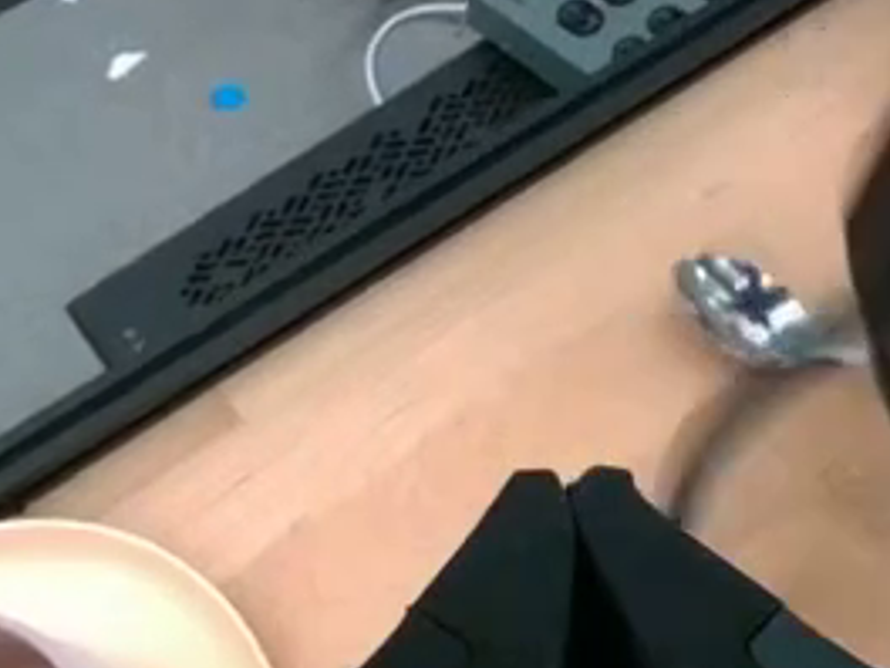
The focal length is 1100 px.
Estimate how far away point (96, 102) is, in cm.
156.6
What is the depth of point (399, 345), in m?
0.414
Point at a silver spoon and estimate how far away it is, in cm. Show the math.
Location: (750, 312)
Endpoints: (750, 366), (783, 288)
Apparent size = sqrt((783 - 750)^2 + (366 - 288)^2) = 85 px
Real size ≈ 3.2 cm
Distance = focal length * real size / apparent size = 1100 * 3.2 / 85 = 41.4 cm
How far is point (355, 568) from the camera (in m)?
0.379
